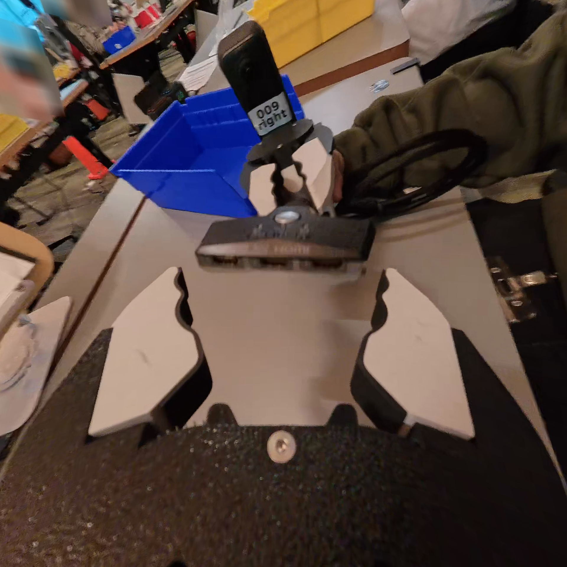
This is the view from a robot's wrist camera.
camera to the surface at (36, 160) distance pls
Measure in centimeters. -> 141.2 cm
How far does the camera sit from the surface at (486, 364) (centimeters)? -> 7.1 cm
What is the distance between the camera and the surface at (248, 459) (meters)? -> 0.047 m
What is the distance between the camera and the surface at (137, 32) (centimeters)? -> 265.8 cm
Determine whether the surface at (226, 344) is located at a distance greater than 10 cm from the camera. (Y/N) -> Y
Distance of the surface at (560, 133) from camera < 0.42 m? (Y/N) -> Y
